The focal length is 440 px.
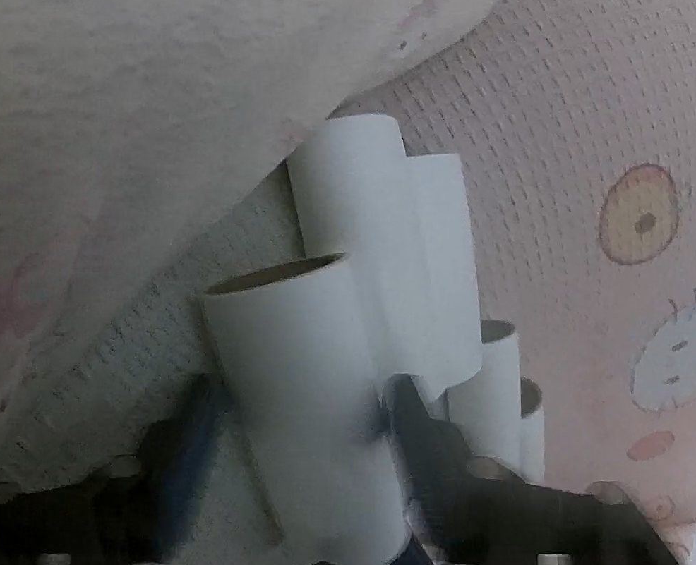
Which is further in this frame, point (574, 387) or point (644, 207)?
point (574, 387)

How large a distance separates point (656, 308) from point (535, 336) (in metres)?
0.099

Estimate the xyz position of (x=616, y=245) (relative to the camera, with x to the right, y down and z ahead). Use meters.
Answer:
(0.173, -0.023, 0.240)

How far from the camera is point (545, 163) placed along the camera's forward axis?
22.0 centimetres

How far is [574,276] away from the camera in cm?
25.8

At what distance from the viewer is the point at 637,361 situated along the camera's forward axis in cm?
29.1

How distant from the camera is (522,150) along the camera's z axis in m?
0.220

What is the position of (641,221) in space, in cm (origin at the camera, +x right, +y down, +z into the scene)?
(18.6, -3.8, 22.7)

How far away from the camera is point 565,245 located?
24.6 cm

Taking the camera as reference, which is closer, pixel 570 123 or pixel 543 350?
pixel 570 123

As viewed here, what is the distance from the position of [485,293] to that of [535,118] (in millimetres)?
115

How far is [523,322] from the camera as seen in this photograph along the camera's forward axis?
0.281 m

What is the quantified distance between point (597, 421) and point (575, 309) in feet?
0.499

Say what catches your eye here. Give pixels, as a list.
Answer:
- white cardboard tube (306, 369)

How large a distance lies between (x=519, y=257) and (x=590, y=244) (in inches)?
1.94

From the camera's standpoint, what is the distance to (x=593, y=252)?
9.69 inches

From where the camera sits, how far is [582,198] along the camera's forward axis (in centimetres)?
22.8
